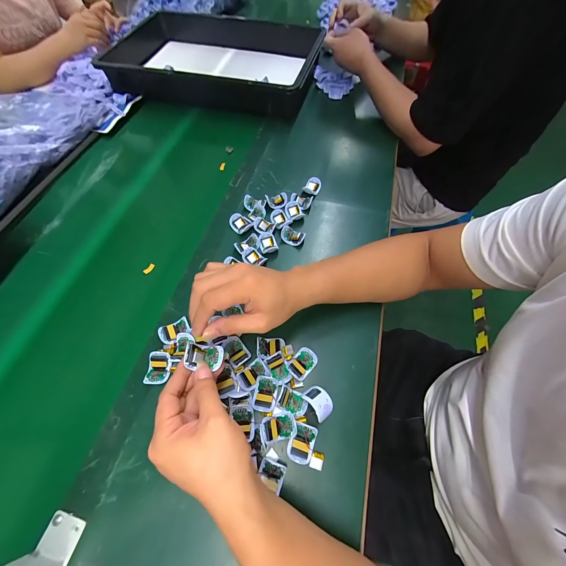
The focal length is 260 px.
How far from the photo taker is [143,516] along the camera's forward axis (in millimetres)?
290

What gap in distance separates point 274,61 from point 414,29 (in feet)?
1.344

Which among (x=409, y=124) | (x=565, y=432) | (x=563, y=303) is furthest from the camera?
(x=409, y=124)

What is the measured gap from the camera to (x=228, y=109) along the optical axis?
688mm

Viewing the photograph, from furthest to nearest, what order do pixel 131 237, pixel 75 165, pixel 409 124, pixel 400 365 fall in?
pixel 131 237, pixel 75 165, pixel 409 124, pixel 400 365

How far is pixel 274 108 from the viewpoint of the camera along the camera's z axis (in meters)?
0.664

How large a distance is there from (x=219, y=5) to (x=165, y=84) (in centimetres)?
60.9

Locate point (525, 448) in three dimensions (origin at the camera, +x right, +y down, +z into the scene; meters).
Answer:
(0.224, 0.152, 0.238)

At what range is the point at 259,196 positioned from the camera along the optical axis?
1.724 ft

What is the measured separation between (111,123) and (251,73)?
1.681ft

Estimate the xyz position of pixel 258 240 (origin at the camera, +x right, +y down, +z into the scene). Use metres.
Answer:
(-0.043, -0.075, 0.457)

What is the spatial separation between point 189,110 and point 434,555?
41.65 inches

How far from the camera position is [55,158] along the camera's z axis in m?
0.573

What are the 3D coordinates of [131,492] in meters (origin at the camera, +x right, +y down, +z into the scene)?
(-0.176, 0.243, 0.300)

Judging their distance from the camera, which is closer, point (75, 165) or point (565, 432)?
point (565, 432)

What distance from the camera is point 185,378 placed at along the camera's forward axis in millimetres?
274

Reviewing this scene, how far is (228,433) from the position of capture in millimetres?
234

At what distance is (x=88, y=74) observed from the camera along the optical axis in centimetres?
70.0

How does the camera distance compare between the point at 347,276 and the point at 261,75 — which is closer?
the point at 347,276

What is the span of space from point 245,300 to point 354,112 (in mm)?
689

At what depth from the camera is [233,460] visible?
22.5 centimetres

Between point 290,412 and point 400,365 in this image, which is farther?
point 400,365

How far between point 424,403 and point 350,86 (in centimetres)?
79.3
